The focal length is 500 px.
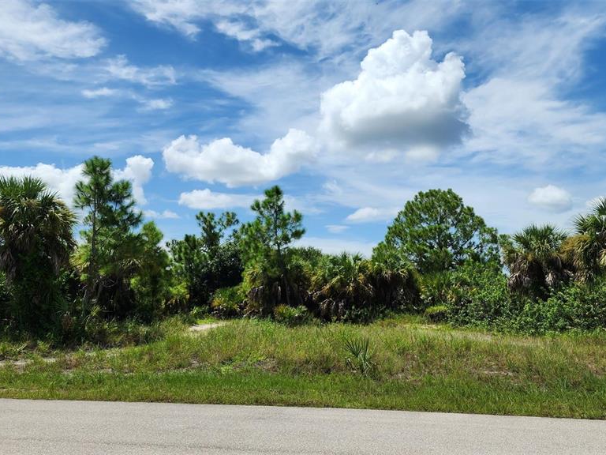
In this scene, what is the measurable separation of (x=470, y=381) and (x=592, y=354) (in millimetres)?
4916

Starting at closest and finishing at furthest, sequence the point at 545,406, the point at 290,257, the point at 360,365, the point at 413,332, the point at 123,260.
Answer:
the point at 545,406
the point at 360,365
the point at 413,332
the point at 123,260
the point at 290,257

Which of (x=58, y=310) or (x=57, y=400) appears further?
(x=58, y=310)

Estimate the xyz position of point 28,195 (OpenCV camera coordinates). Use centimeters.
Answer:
(-1013, -118, 1895)

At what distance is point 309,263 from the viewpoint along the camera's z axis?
2821 centimetres

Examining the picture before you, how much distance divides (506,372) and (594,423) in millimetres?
4339

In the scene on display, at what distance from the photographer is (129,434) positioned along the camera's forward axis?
6341mm

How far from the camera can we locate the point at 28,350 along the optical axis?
53.4ft

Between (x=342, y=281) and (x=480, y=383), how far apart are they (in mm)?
15855

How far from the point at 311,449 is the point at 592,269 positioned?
1513 cm

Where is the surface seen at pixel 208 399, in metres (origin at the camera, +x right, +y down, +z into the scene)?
(-1.61, 2.94, 8.64)

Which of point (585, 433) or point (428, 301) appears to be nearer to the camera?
point (585, 433)

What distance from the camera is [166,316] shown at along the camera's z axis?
26.3 metres

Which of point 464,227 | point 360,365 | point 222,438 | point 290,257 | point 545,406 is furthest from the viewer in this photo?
point 464,227

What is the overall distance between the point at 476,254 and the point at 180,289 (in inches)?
913

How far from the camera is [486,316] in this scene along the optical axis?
903 inches

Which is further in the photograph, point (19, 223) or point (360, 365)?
point (19, 223)

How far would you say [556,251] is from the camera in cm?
2196

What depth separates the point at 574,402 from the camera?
842cm

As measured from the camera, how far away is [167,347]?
568 inches

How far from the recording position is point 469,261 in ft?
111

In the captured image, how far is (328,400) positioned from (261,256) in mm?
18514

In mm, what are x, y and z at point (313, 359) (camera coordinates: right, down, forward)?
(264, 3213, 12185)
